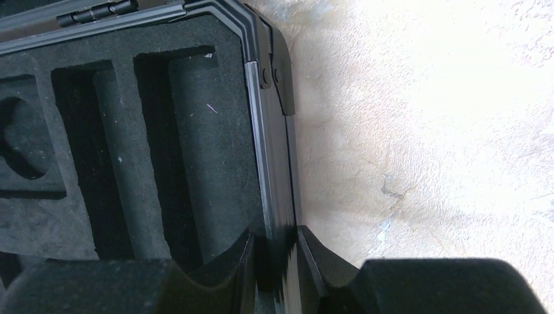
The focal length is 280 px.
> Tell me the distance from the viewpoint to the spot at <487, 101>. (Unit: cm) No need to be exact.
13 centimetres
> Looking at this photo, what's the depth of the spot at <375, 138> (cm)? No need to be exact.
15 centimetres
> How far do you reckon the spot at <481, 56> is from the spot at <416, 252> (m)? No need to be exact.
0.10 metres
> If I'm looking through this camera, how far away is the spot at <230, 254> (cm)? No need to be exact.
10 centimetres
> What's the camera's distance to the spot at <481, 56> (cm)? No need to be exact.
12 centimetres
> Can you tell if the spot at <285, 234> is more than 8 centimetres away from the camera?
yes
